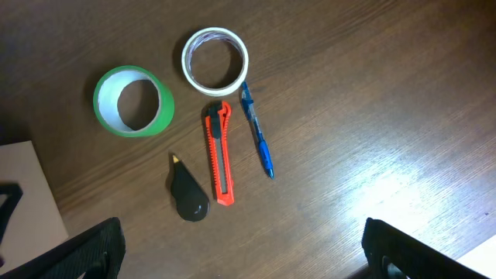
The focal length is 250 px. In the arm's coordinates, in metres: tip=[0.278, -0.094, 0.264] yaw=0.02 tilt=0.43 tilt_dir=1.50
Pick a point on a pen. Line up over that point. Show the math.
Pen: pixel (246, 101)
Going straight down, the gripper lands at: (239, 162)
Gap right in the picture ≈ 0.011 m
Gap up in the picture ≈ 0.089 m
Picture right, in the arm's axes = (cos(yaw), sin(yaw)) = (cos(0.02), sin(0.02)) = (1.000, 0.020)
Picture up, in the arm's axes = (-sin(yaw), cos(yaw)) = (-0.020, 1.000)
Move = gap right × picture right + gap up × picture up = 0.011 × (1.000, 0.020) + 0.089 × (-0.020, 1.000) = (0.009, 0.089) m
Goal = tip + move = (0.278, -0.094) + (0.009, 0.089) = (0.287, -0.005) m
Length of the move = √(0.009² + 0.089²) = 0.089 m
Lined up to begin with (within 0.02 m)? 0.089 ≥ 0.02, so no
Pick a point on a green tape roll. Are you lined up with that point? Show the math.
Green tape roll: pixel (125, 74)
Going straight down, the gripper lands at: (239, 162)
Gap right in the picture ≈ -0.150 m
Gap up in the picture ≈ 0.118 m
Picture right, in the arm's axes = (cos(yaw), sin(yaw)) = (cos(0.02), sin(0.02)) = (1.000, 0.020)
Picture up, in the arm's axes = (-sin(yaw), cos(yaw)) = (-0.020, 1.000)
Move = gap right × picture right + gap up × picture up = -0.150 × (1.000, 0.020) + 0.118 × (-0.020, 1.000) = (-0.152, 0.115) m
Goal = tip + move = (0.278, -0.094) + (-0.152, 0.115) = (0.126, 0.021) m
Length of the move = √((-0.152)² + 0.115²) = 0.191 m
Lined up (within 0.02 m)? 0.191 ≥ 0.02, so no
